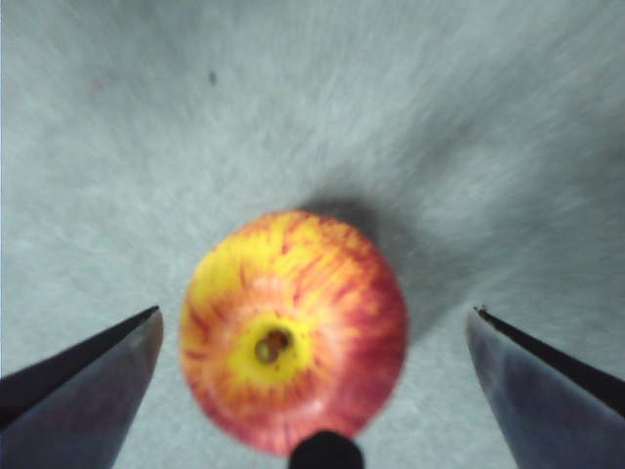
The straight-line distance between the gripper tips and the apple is 10 millimetres.
